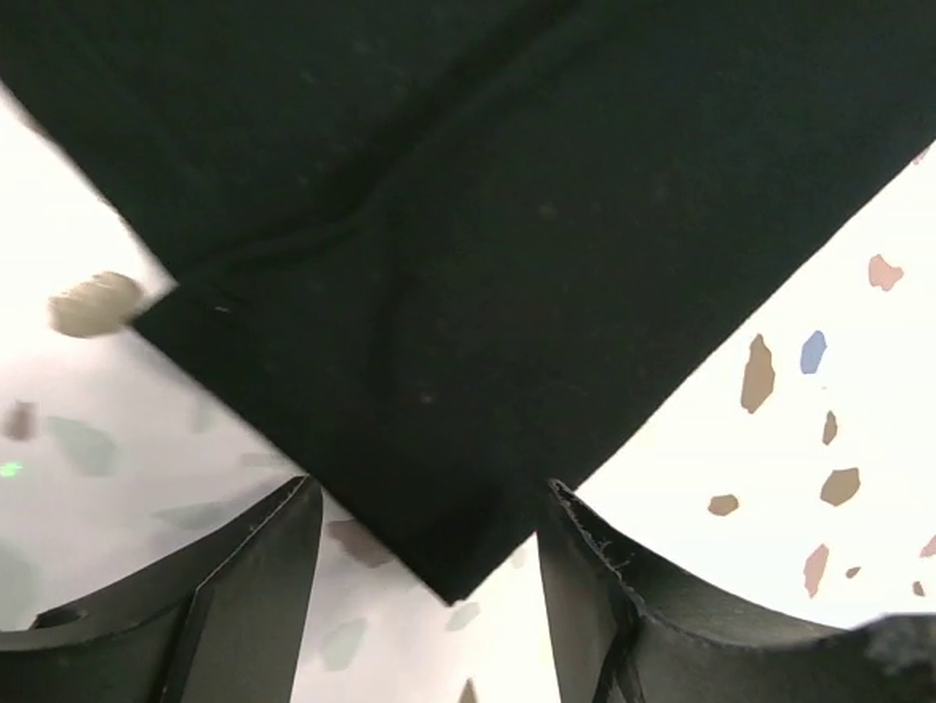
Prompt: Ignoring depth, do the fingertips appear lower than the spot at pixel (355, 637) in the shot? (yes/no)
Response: No.

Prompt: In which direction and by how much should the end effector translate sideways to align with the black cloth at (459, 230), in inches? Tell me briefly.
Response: Just about 0.3 inches to the right.

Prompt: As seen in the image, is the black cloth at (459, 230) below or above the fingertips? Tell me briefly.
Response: The black cloth at (459, 230) appears above the fingertips in the image.

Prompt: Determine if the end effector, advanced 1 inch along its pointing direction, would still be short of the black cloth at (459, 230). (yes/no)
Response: yes

